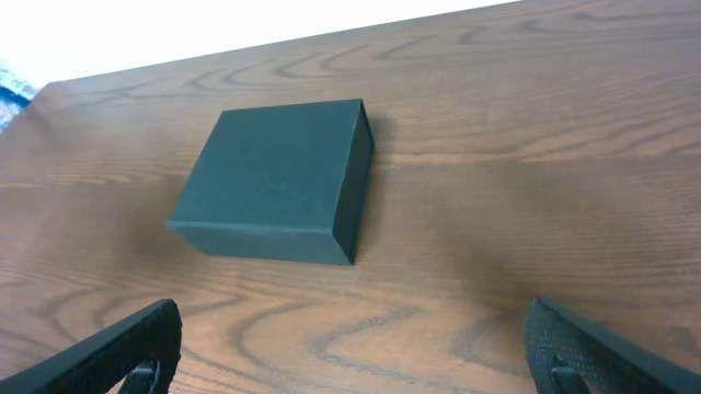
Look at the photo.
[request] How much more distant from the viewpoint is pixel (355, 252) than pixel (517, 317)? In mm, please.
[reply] 83 mm
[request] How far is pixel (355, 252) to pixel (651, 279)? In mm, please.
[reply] 277 mm
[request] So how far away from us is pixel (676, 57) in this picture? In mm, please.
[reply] 440 mm
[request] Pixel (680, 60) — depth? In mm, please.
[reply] 435 mm
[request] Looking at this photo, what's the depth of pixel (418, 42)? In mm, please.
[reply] 601 mm
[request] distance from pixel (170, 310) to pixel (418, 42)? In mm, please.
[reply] 608 mm
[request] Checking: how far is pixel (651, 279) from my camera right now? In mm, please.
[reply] 312 mm
